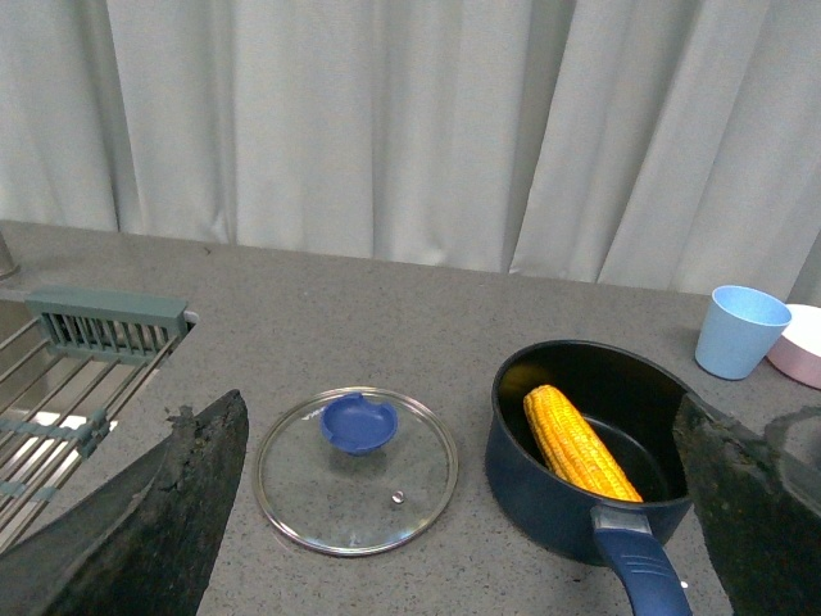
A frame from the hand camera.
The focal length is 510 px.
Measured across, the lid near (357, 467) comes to 0.165 metres.
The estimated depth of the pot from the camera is 0.452 metres.
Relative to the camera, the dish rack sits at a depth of 0.646 metres.
